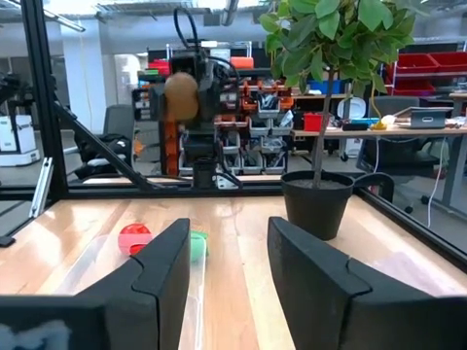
Operator: Suppose someone at the camera is told the brown kiwi seen at 180,87 is leftward of the potted plant seen at 342,37. Were they told the truth?
Robot: yes
Operator: With the origin at the potted plant seen at 342,37 and x increasing to the left in the image, is the brown kiwi seen at 180,87's x coordinate positive or negative?
Robot: positive
